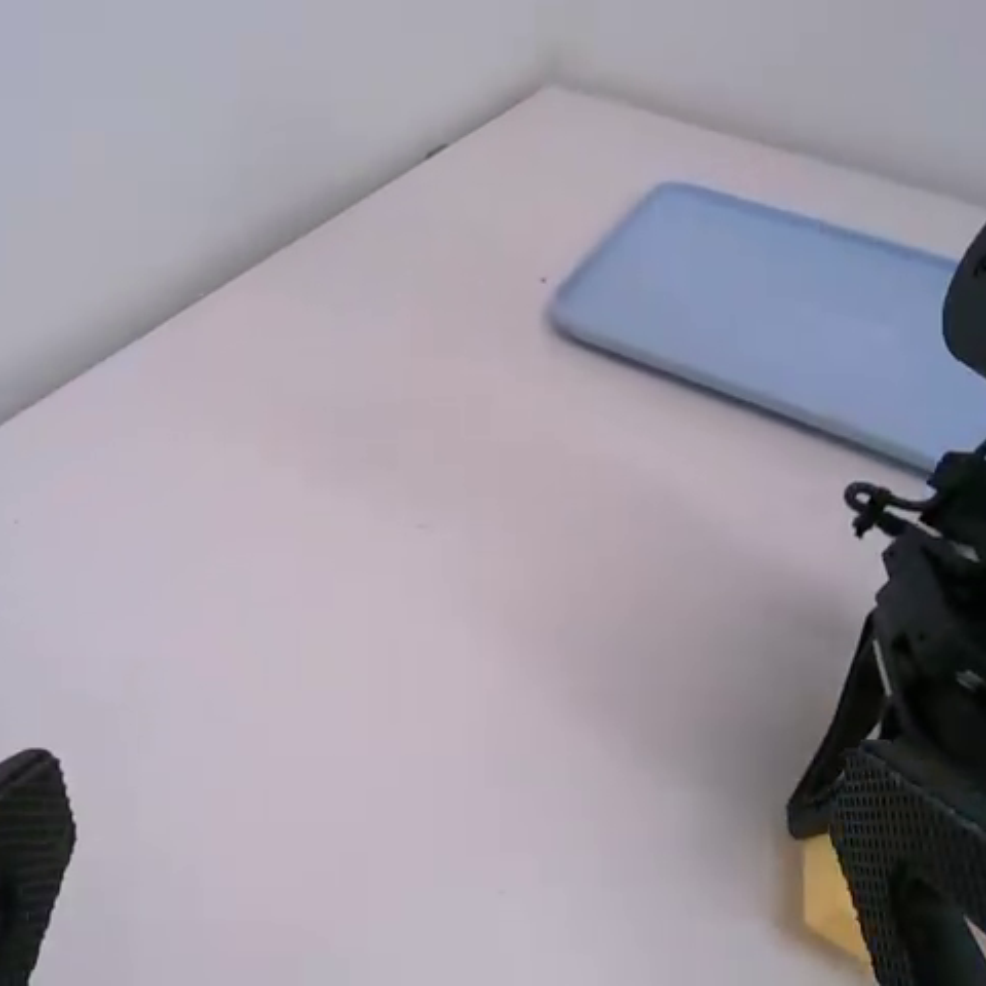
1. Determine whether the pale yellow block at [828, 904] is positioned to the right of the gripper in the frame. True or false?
True
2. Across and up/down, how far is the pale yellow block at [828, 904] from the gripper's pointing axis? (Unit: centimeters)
11.9 cm to the right / 15.3 cm down
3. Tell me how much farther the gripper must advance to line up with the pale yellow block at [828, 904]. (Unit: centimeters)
Approx. 10.0 cm
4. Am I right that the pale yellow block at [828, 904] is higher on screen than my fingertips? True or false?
False
